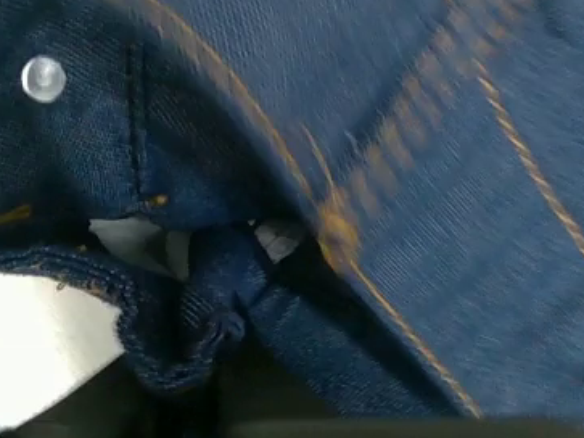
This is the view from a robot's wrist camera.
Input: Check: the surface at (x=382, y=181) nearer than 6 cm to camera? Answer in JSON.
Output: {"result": false}
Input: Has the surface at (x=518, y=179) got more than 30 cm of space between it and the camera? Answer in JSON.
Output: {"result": false}
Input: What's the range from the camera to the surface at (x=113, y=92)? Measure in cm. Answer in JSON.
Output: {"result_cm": 10.7}
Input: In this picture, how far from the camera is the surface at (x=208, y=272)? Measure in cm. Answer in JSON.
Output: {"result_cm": 12.0}
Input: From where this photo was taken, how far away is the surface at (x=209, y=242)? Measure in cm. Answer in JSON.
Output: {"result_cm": 12.8}
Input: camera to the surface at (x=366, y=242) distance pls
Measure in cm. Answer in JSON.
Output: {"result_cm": 12.5}
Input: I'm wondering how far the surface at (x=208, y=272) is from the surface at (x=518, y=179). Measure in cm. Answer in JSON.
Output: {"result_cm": 6.7}
